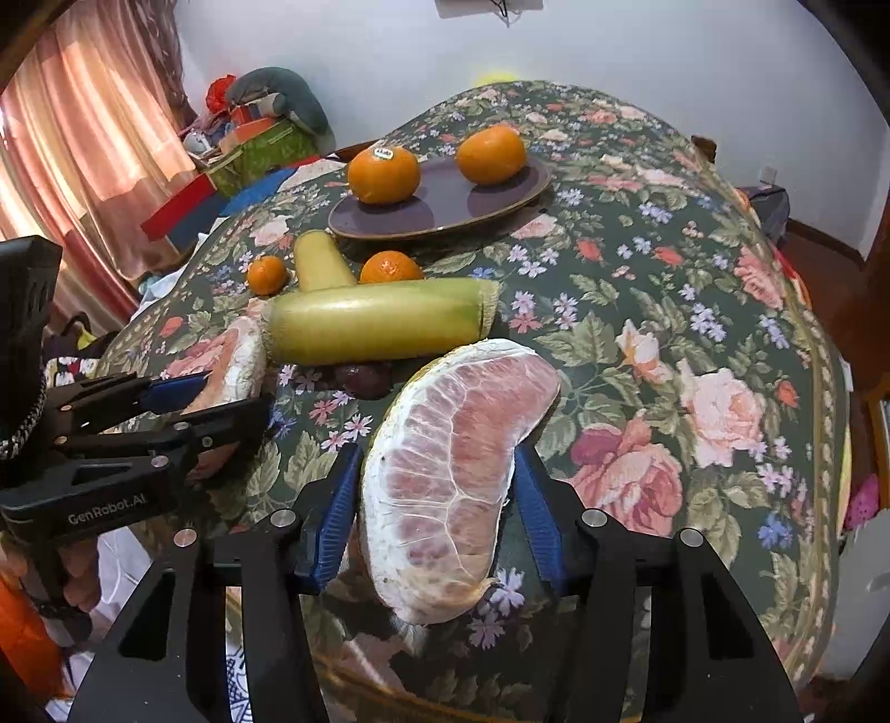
- Suppose scene points in front of the lens get negative z values. Which object's z is the minimum of the two, the small dark fruit located at 360,378 or the peeled pomelo wedge?
A. the small dark fruit
B. the peeled pomelo wedge
- A. the small dark fruit
- Starting at the camera, which would the arm touch after the shorter straight move, the peeled pomelo wedge or the small dark fruit located at 360,378?
A. the peeled pomelo wedge
B. the small dark fruit
- A. the peeled pomelo wedge
